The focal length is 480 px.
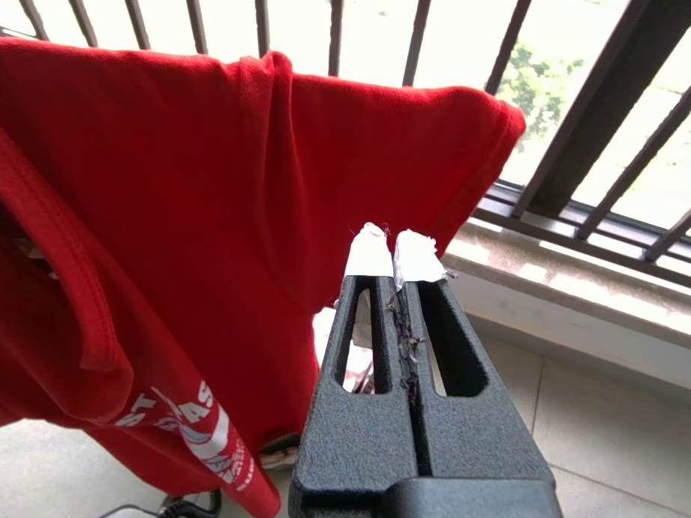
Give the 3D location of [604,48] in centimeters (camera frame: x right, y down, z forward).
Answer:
(35.0, -28.5, 64.7)

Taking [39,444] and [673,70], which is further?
[39,444]

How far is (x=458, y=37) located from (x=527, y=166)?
29.6 cm

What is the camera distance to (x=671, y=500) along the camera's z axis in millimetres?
963

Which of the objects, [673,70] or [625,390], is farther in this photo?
[625,390]

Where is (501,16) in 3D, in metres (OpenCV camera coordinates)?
(0.230, -0.358, 0.710)

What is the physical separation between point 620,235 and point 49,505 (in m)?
1.188

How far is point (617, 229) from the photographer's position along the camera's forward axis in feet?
2.951

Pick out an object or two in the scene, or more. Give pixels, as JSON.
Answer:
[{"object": "garment", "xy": [168, 179]}]

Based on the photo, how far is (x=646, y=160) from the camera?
0.738 m

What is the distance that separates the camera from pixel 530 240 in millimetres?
963

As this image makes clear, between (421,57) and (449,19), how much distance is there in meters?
0.073

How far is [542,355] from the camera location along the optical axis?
1.106 m

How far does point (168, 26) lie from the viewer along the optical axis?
0.936 metres

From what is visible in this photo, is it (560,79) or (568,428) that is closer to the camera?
(560,79)

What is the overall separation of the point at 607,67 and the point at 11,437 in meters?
1.252

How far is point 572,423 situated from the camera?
1.031 meters

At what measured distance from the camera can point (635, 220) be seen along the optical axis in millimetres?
898
